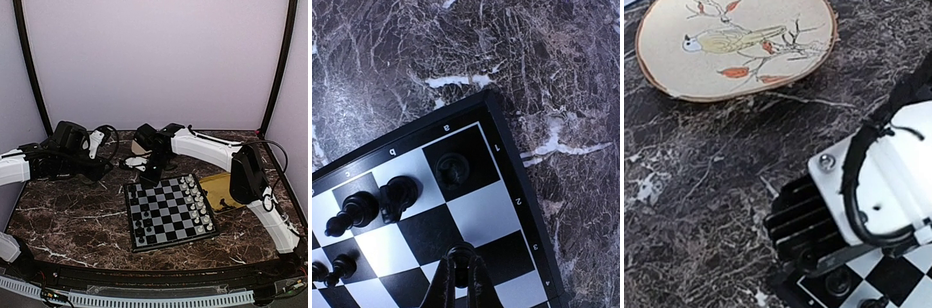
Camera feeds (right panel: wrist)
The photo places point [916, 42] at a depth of 39.6 cm.
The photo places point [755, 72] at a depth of 36.6 cm.
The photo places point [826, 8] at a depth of 38.5 cm.
